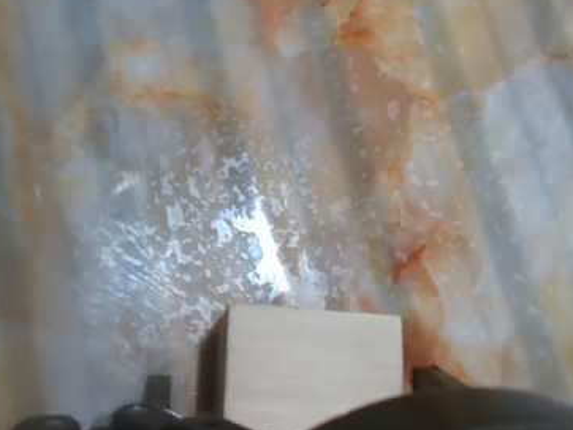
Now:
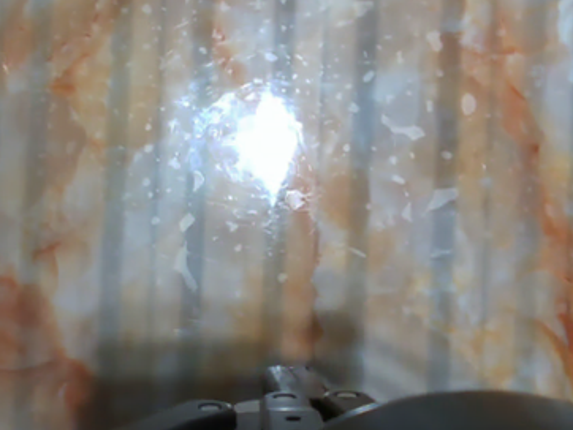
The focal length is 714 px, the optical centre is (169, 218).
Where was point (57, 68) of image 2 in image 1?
[340, 12]
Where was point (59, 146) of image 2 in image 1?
[377, 111]
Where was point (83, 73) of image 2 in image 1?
[376, 10]
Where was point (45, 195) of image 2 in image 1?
[380, 183]
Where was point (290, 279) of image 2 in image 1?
out of view
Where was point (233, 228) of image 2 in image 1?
out of view
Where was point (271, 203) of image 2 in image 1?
out of view
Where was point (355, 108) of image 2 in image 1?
out of view
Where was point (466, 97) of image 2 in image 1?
out of view
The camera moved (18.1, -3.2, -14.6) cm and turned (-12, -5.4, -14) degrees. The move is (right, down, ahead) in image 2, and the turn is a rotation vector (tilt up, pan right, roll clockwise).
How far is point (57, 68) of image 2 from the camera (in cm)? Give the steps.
Same point in image 1: (340, 12)
Lens distortion: small
Corrected for the turn = (340, 12) rotated by (12, 5.4, 14) degrees = (500, -107)
Parallax in x = 500 − 57 = 443 px
Pixels from centre = 500 − 169 = 331 px
Depth = (focal length × move right − pixels from centre × move ahead) ÷ parallax = (714 × 18.1 − 331 × (-14.6)) ÷ 443 = (12923.4 − (-4832.6)) ÷ 443 = 17756 ÷ 443 = 40.1 cm
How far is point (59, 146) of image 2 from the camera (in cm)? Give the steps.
Same point in image 1: (377, 111)
Lens distortion: small
Corrected for the turn = (377, 111) rotated by (12, 5.4, 14) degrees = (505, 14)
Parallax in x = 505 − 59 = 446 px
Pixels from centre = 505 − 169 = 336 px
Depth = (focal length × move right − pixels from centre × move ahead) ÷ parallax = (714 × 18.1 − 336 × (-14.6)) ÷ 446 = (12923.4 − (-4905.6)) ÷ 446 = 17829 ÷ 446 = 40.0 cm
